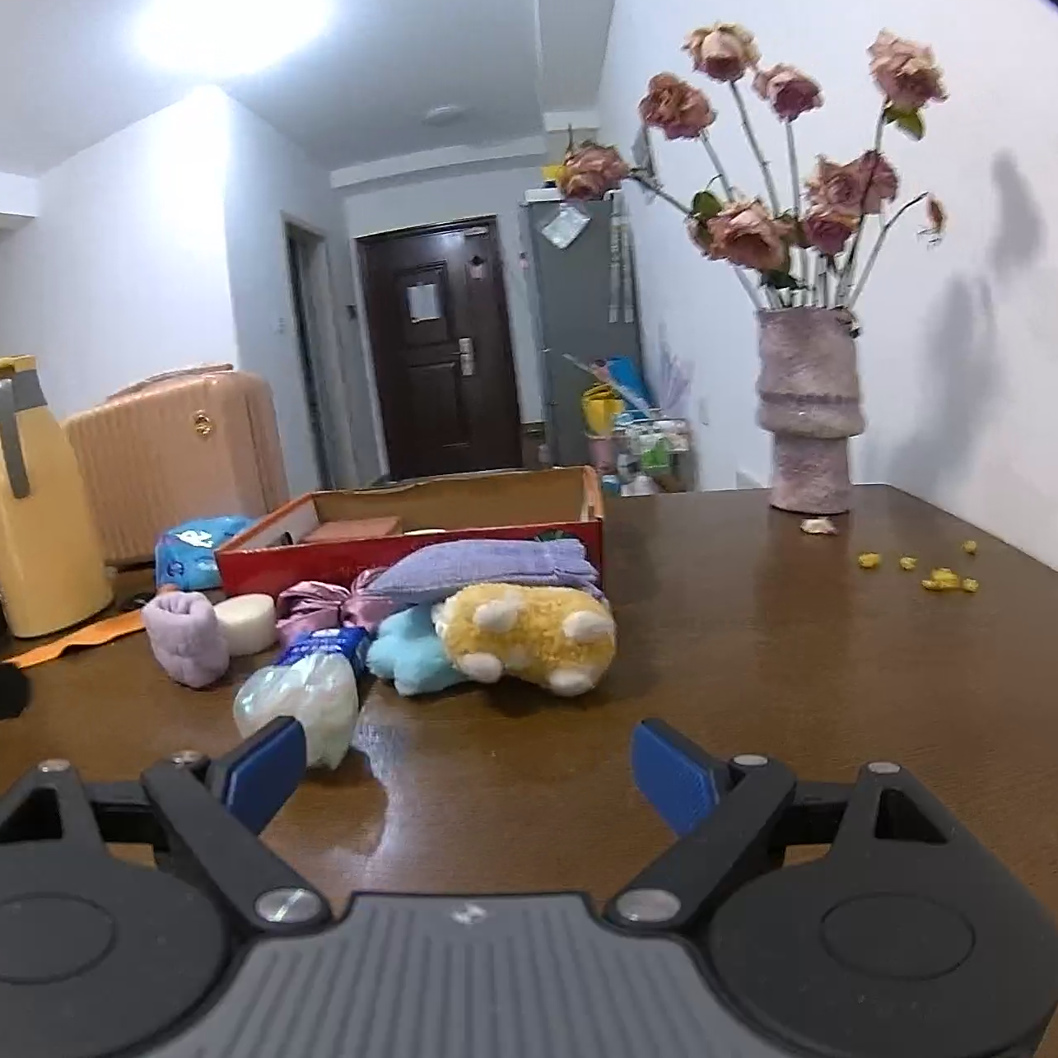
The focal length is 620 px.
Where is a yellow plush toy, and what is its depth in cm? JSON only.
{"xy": [549, 636], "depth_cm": 33.2}
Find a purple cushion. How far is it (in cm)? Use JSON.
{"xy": [435, 572], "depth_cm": 38.1}
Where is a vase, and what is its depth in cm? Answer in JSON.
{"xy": [809, 402], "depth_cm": 57.7}
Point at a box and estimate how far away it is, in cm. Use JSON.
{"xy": [265, 557], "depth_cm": 49.5}
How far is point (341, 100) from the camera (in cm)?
274.0
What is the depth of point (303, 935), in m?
0.051
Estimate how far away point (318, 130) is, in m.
3.120
